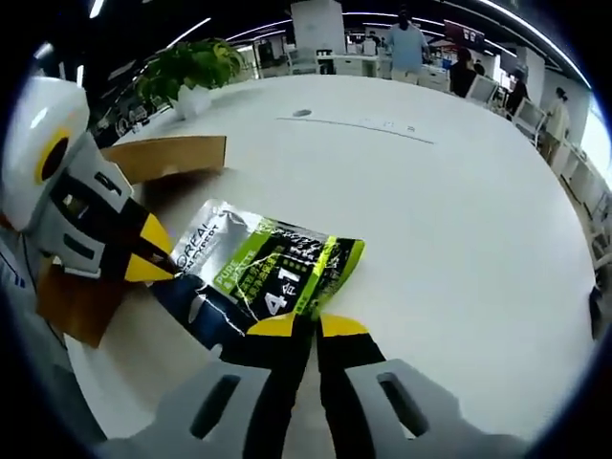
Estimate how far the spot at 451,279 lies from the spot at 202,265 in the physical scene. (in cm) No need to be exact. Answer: 20 cm
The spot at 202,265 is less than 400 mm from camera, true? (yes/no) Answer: yes
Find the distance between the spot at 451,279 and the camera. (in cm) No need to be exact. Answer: 12 cm
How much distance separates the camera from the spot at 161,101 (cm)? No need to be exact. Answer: 45 cm
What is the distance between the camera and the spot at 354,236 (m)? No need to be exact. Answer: 0.16 m
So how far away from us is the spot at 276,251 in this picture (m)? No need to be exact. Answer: 0.15 m
